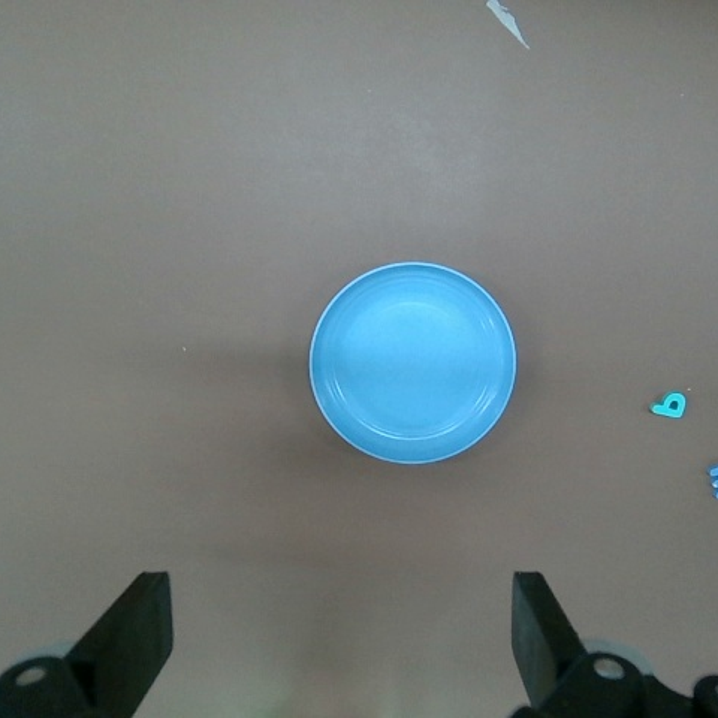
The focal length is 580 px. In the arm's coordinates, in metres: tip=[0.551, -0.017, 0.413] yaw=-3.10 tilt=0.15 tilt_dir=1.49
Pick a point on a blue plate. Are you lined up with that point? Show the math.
Blue plate: pixel (413, 344)
Where the gripper would land: (376, 329)
Offset right in the image ≈ 0.036 m
Offset up in the image ≈ -0.016 m
Image right, in the arm's axes = (cos(yaw), sin(yaw)) = (cos(-3.10), sin(-3.10)) = (-0.999, -0.042)
Image up, in the arm's axes = (-sin(yaw), cos(yaw)) = (0.042, -0.999)
Move = offset right × image right + offset up × image up = 0.036 × (-0.999, -0.042) + (-0.016) × (0.042, -0.999) = (-0.037, 0.014) m
Goal = tip + move = (0.551, -0.017) + (-0.037, 0.014) = (0.514, -0.003) m
Distance to move = √((-0.037)² + 0.014²) = 0.040 m
Lined up (within 0.02 m)? 0.040 ≥ 0.02, so no
